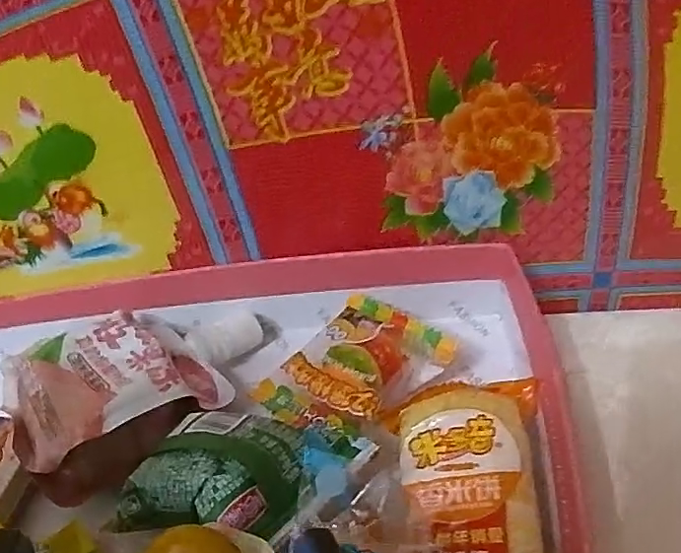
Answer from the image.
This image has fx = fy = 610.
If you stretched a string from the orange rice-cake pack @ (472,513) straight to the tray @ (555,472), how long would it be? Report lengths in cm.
3.1
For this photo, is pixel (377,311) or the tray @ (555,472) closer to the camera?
tray @ (555,472)
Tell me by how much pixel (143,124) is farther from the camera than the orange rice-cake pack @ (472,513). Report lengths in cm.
5.0
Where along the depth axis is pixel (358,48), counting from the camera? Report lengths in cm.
18.4
